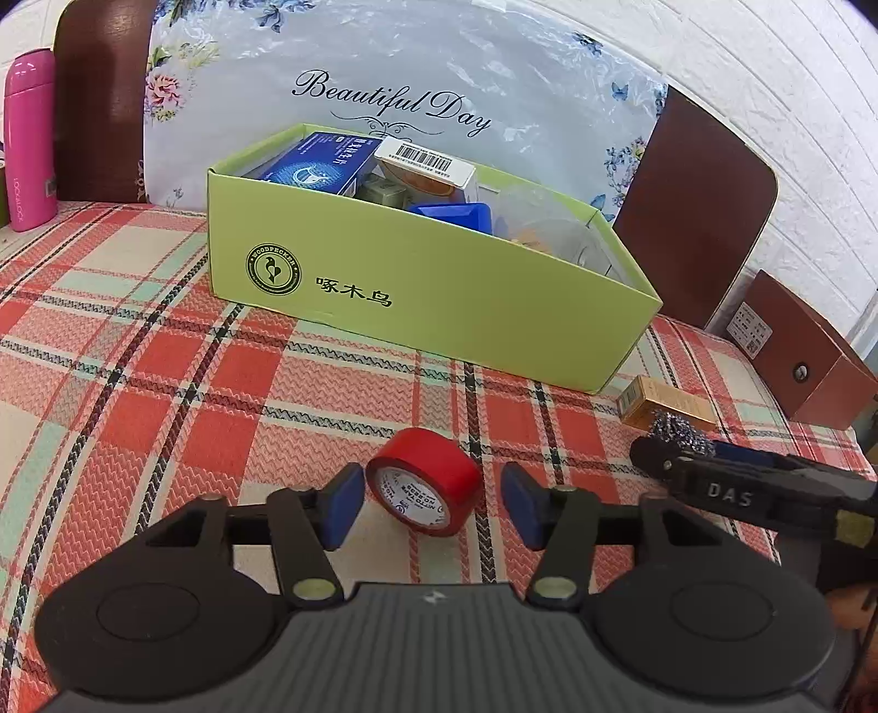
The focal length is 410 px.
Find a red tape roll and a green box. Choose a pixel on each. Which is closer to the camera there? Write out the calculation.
Red tape roll: at (424, 487), depth ≈ 13.5 cm
Green box: at (439, 286), depth ≈ 22.5 cm
Depths: 13.5 < 22.5
Answer: red tape roll
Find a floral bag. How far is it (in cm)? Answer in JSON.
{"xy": [384, 83], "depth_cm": 27.8}
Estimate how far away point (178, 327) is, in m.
0.213
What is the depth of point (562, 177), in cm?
33.8
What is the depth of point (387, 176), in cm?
25.4
